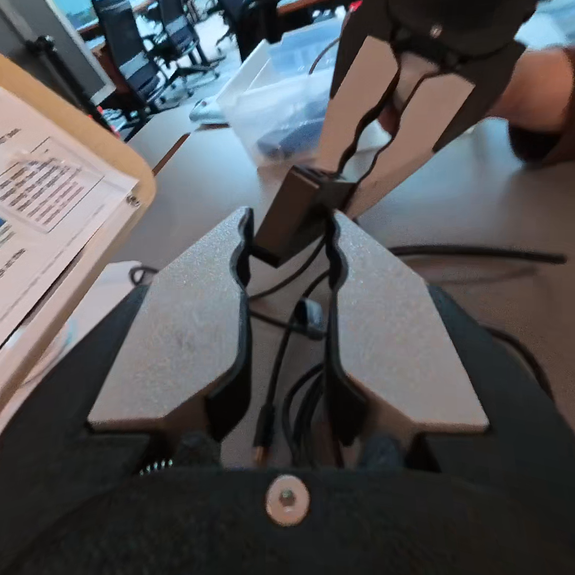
The distance between the camera and the spot at pixel (201, 463) comes out to 6 cm.
The range from the camera to the spot at pixel (36, 45) is 68 cm.
Checking the spot at pixel (291, 128) against the spot at pixel (168, 374), the one with less depth is the spot at pixel (168, 374).
Judging by eye, the spot at pixel (22, 437) is 6 cm from the camera.
The real-world distance between the spot at pixel (555, 28) and the spot at pixel (36, 45) is approximately 90 cm.
